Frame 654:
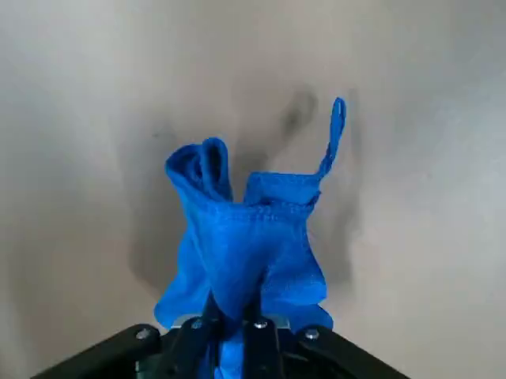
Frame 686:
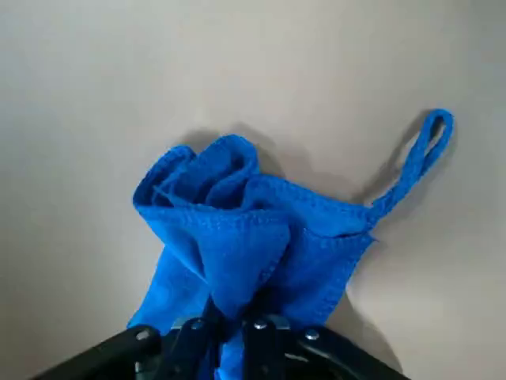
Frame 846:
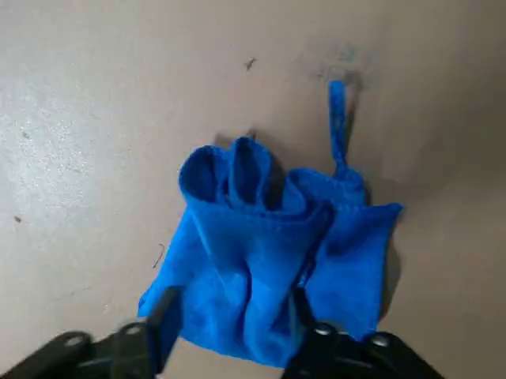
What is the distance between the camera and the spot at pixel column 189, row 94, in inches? 5.8
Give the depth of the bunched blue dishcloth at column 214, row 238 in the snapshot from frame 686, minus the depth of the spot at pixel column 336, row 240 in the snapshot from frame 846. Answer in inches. -1.9
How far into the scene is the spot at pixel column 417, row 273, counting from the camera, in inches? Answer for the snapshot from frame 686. 5.4
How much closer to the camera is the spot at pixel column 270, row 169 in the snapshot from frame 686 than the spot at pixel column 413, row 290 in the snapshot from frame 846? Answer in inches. 2.2
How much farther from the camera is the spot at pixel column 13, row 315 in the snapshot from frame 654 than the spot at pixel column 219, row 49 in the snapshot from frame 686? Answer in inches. 5.4
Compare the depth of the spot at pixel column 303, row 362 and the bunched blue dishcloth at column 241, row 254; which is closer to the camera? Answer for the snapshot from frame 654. spot at pixel column 303, row 362
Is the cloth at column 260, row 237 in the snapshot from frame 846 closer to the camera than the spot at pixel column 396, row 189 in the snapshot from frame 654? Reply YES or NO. YES.
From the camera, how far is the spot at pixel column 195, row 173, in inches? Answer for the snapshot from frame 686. 5.0
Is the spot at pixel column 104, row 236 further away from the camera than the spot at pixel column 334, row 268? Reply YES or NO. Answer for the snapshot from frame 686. YES.
